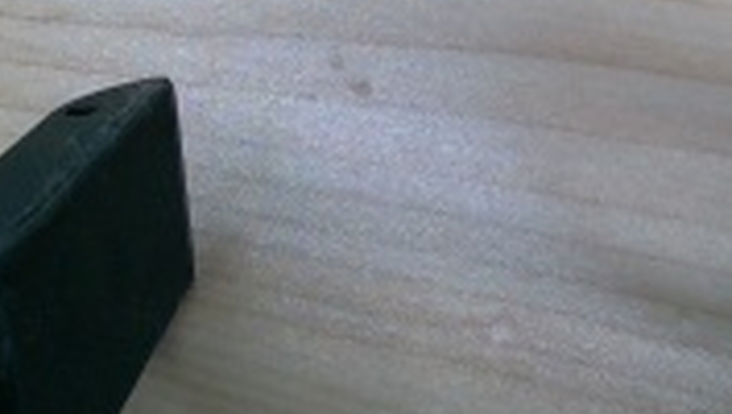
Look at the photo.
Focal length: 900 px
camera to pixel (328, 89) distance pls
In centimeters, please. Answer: It's about 11.2 centimeters away.
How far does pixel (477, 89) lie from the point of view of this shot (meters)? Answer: Roughly 0.110 meters from the viewpoint.
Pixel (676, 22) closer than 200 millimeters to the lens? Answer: yes
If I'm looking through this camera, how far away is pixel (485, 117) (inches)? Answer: About 4.3 inches from the camera.
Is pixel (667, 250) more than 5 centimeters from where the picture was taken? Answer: yes
